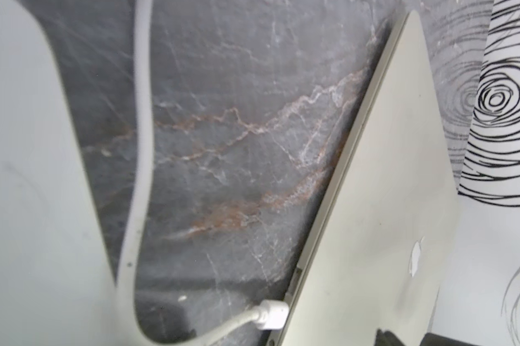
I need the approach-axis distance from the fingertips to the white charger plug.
Approximately 1.8 cm.
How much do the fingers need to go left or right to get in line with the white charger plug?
0.5 cm to the left, approximately.
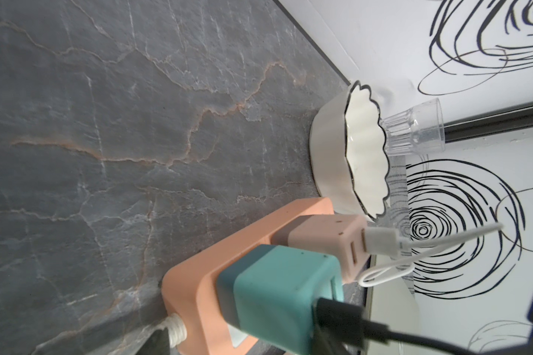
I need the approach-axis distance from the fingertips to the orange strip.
Approximately 2.2 cm.
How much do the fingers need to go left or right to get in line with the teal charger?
1.4 cm to the right, approximately.
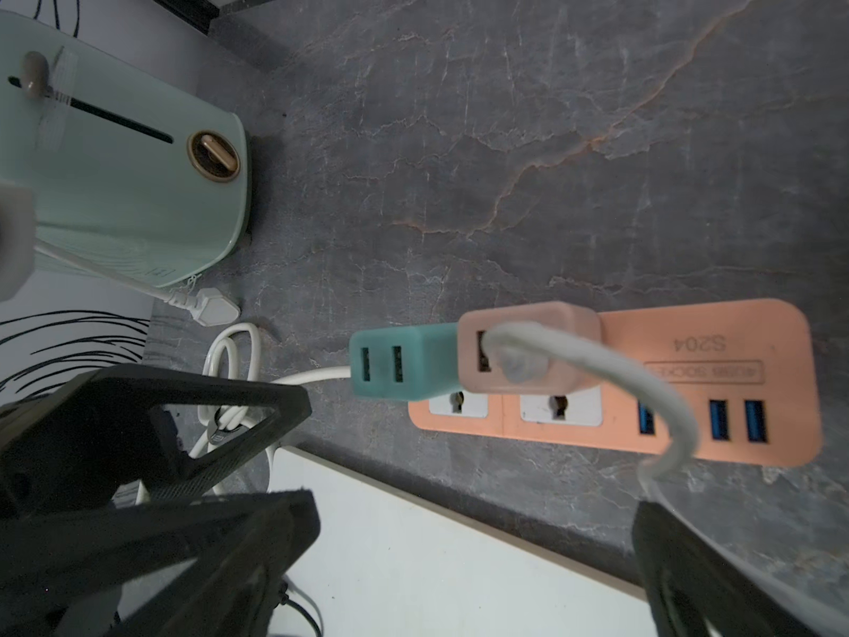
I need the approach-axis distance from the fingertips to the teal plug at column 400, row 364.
Approximately 4.9 cm.
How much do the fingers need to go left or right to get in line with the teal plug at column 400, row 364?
2.4 cm to the left, approximately.
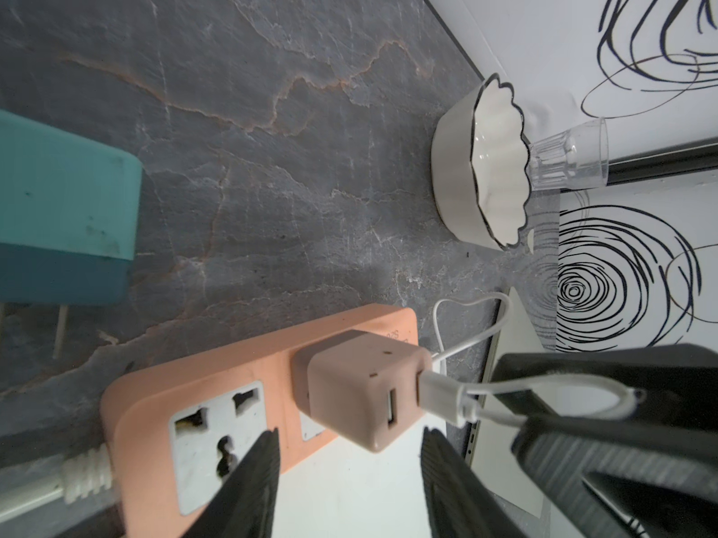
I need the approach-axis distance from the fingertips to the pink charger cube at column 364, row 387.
Approximately 0.9 cm.
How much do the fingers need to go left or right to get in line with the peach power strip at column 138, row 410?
6.5 cm to the left, approximately.
